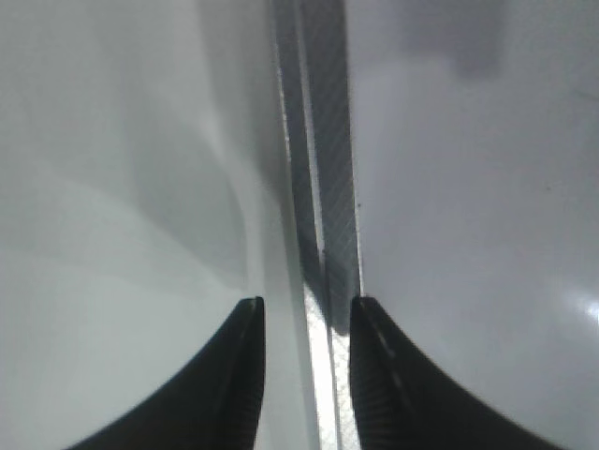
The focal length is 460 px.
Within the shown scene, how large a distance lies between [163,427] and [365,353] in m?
0.047

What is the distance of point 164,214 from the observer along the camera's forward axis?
127 mm

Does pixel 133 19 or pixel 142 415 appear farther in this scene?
pixel 133 19

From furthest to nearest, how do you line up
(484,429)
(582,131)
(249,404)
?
(582,131) → (249,404) → (484,429)

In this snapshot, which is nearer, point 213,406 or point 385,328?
point 213,406

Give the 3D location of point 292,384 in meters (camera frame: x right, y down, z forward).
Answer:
(-0.002, 0.058, 0.154)

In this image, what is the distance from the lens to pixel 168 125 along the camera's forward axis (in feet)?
0.389

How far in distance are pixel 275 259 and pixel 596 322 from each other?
115 mm

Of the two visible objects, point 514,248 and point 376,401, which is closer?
point 376,401

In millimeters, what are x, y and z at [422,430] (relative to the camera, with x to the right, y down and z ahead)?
(17, 31, 65)

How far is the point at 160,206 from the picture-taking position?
126 millimetres

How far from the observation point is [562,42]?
0.122 m

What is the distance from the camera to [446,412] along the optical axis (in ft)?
0.231

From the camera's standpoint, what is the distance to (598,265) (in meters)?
0.151

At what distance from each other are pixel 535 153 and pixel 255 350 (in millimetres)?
96

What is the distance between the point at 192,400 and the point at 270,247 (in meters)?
0.065

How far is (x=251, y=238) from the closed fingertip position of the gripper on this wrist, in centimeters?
3.4

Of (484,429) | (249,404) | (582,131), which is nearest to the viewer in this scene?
(484,429)

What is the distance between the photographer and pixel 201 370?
0.082 meters

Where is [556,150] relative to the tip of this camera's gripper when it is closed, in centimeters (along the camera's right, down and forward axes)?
(7.1, -5.2, 1.4)

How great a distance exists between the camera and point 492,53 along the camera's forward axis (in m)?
0.121

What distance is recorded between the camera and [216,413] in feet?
0.226

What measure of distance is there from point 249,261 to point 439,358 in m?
0.075

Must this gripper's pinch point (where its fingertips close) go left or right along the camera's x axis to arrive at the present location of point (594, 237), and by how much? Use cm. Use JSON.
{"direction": "right", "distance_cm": 9.0}

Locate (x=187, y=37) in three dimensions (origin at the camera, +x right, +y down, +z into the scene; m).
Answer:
(-0.027, -0.042, 0.112)
